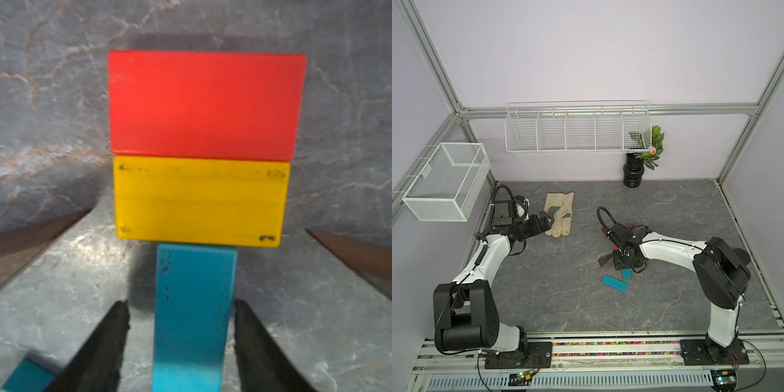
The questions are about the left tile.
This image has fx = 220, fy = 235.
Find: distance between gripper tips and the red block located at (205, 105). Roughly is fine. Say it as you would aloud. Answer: eight centimetres
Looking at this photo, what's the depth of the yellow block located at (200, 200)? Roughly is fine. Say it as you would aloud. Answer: eight centimetres
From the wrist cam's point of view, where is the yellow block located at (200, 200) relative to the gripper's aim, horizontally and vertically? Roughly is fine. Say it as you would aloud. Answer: one centimetre right / five centimetres up
